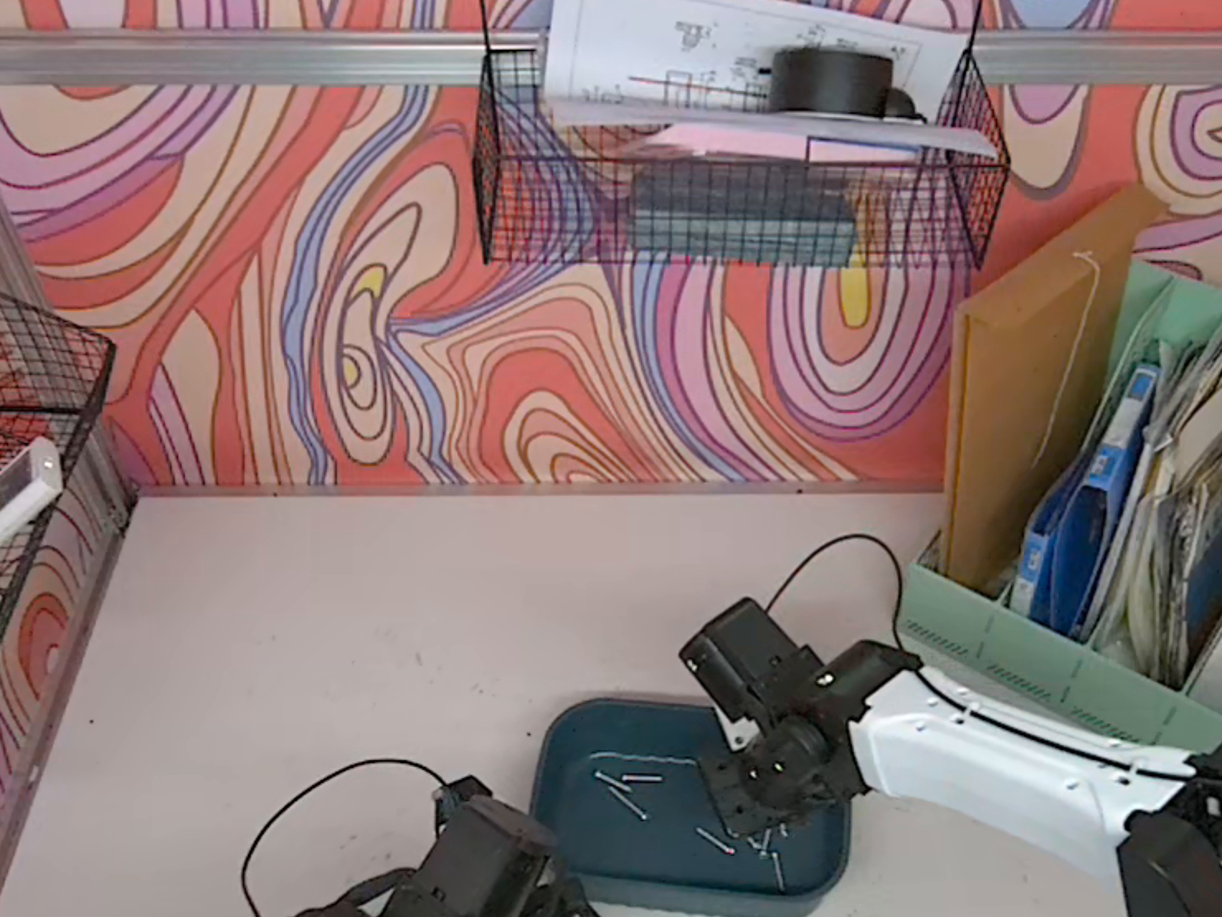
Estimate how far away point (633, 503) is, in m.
1.262
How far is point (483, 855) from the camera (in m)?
0.646
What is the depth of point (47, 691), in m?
1.129
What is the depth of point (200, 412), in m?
1.187
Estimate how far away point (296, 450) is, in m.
1.233
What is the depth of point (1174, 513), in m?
0.908
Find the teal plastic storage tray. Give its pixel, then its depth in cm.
(616, 792), 100.4 cm
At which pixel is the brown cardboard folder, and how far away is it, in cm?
(1034, 365), 98.1 cm
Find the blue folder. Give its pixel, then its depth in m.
(1064, 552), 1.008 m
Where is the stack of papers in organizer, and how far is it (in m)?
(1165, 595), 0.956 m
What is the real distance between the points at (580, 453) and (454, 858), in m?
0.656
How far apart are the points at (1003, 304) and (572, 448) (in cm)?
49.0
